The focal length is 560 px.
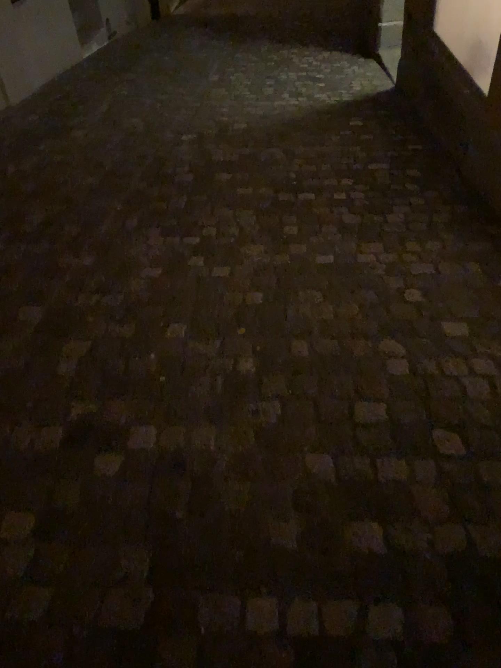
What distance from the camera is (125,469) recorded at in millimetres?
1535

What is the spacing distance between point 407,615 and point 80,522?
2.64 ft

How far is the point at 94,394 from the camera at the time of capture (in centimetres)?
180

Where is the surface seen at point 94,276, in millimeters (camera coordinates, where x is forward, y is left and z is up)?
(2393, 669, 217)

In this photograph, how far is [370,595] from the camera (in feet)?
3.95

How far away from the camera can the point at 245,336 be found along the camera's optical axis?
1986 millimetres

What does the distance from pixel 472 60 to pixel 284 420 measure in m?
2.34

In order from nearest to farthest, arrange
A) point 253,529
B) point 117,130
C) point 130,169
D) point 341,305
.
point 253,529 → point 341,305 → point 130,169 → point 117,130

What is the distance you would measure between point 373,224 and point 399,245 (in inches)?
9.1

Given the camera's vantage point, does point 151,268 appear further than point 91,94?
No

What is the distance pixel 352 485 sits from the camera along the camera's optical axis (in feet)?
4.78

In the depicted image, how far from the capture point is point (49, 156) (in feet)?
11.8

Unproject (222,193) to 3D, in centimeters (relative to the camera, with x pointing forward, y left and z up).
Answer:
(304, 15, 73)

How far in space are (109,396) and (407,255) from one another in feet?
4.51

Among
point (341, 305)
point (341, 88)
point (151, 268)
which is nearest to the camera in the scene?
point (341, 305)

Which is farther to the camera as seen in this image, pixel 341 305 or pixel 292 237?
pixel 292 237

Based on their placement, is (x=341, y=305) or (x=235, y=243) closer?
(x=341, y=305)

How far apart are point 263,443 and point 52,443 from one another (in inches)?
24.6

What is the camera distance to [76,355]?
197 centimetres

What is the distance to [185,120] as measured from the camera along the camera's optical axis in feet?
13.7

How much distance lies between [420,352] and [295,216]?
1145mm

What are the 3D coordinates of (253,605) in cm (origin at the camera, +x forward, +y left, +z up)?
(120, -1, -60)

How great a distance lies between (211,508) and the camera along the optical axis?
142cm
